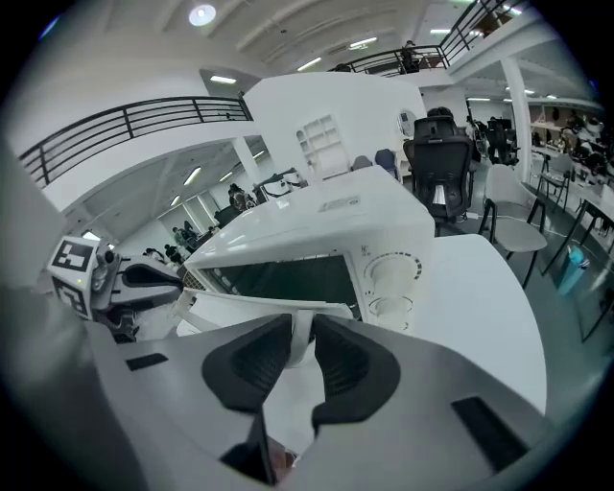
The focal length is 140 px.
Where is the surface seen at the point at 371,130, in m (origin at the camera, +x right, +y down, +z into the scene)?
(1.357, -2.316, 2.387)

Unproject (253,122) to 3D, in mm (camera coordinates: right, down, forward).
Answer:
(-1340, -3128, 2976)

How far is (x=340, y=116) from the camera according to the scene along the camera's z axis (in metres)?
2.402

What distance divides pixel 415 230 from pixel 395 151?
11.537ft

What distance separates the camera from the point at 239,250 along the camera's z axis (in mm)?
177

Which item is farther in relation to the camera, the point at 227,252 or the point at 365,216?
the point at 227,252

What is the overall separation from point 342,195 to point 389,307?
15.2cm

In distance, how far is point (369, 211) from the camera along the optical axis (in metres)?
0.124

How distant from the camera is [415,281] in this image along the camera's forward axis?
0.117 meters

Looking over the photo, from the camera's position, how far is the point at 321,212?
16.6 centimetres

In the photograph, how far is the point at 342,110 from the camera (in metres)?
2.319

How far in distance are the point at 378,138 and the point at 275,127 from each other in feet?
7.678

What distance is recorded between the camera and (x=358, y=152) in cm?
272.2

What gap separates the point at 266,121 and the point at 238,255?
13.429 feet

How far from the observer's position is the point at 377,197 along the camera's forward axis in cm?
14.4

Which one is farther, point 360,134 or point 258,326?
point 360,134

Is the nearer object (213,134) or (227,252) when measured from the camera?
(227,252)

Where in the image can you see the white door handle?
[302, 332]
